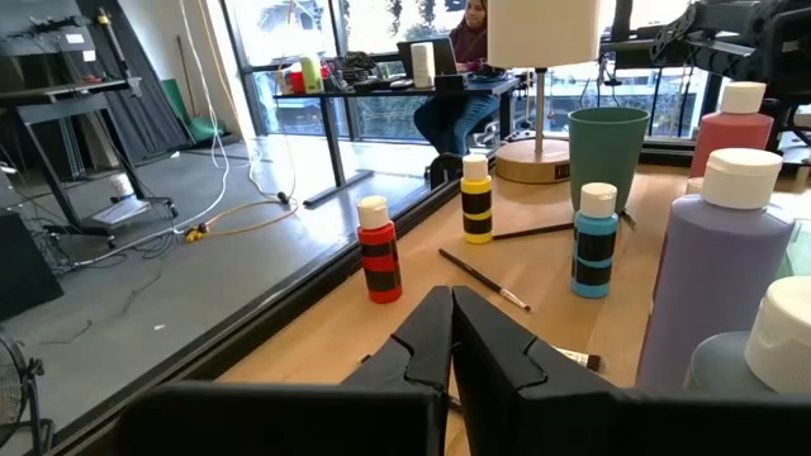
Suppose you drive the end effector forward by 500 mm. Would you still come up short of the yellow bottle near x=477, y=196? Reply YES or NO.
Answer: NO.
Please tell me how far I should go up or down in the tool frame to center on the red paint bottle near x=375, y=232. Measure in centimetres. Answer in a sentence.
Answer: For the arm to point straight at the red paint bottle near x=375, y=232, its up/down shift in the gripper's frame is 6.8 cm down.
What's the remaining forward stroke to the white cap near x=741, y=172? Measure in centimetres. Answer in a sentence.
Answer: Looking down the gripper's axis, the fingertips are behind the white cap near x=741, y=172 by 8.4 cm.
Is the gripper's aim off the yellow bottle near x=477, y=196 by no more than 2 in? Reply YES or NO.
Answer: NO.
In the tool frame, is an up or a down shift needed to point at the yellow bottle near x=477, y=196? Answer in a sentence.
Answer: For pointing at the yellow bottle near x=477, y=196, the required vertical shift in the end effector's frame is down.
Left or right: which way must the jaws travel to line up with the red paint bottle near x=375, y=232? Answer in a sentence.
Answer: In this image, the red paint bottle near x=375, y=232 sits on the gripper's left.
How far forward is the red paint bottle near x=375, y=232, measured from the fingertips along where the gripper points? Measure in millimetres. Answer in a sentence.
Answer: The forward offset of the red paint bottle near x=375, y=232 from the gripper's fingertips along the tool axis is 242 mm.
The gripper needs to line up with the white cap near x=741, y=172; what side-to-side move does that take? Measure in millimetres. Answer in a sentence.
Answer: I need to move sideways to line up with the white cap near x=741, y=172, and the move is 139 mm to the right.
